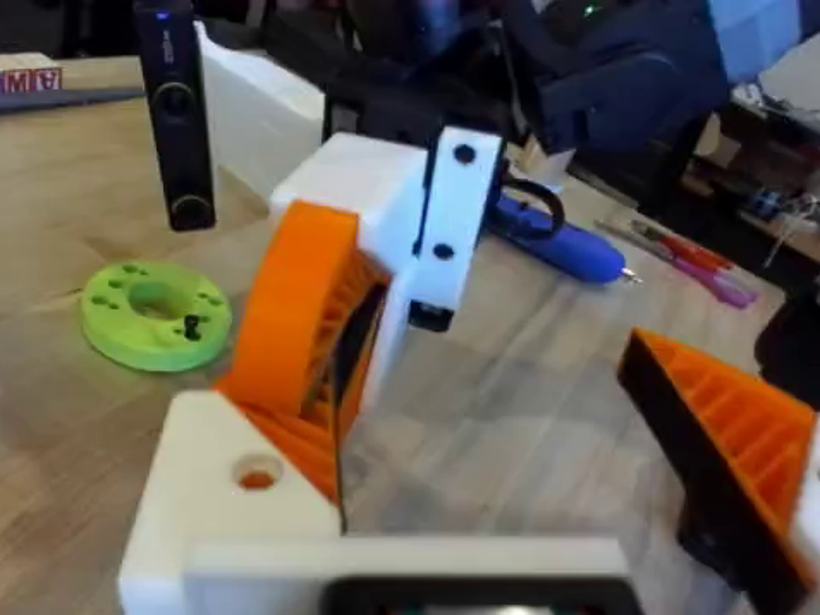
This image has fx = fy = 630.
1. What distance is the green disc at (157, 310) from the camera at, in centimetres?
approx. 40.3 cm
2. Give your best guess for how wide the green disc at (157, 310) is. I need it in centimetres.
approx. 8.6 cm
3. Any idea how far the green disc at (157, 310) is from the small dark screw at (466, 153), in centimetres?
approx. 25.8 cm
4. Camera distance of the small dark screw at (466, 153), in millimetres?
approx. 205 mm
